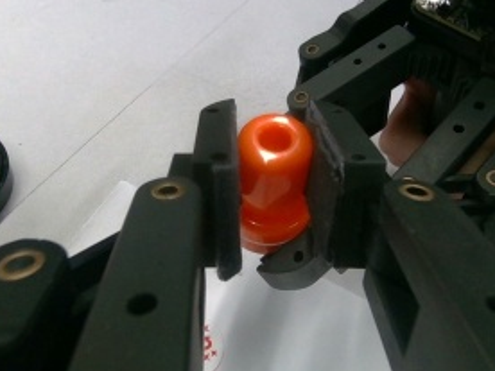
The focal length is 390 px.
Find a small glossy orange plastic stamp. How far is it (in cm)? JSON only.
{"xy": [273, 180], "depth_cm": 9.6}
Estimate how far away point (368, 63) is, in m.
0.131
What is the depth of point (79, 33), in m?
0.268
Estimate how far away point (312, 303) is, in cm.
16.8
